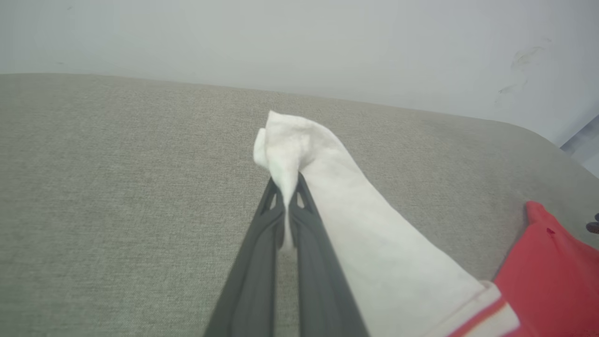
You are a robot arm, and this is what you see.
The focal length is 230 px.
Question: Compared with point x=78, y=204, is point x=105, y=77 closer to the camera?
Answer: No.

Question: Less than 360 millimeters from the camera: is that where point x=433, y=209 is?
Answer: Yes.

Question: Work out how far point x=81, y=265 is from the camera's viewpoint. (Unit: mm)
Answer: Roughly 141 millimeters.

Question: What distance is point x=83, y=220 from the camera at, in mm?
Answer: Roughly 162 millimeters.

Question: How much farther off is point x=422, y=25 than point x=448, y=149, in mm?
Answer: Roughly 174 millimeters.

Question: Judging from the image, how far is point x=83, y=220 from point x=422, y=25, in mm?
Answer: Roughly 656 millimeters.

